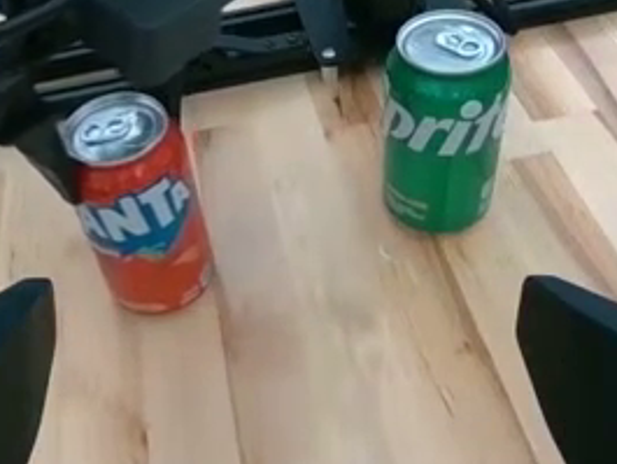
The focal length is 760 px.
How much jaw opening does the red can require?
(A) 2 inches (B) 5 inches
A
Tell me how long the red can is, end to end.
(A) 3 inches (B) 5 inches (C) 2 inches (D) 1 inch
B
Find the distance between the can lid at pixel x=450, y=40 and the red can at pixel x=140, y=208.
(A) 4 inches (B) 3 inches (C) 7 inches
C
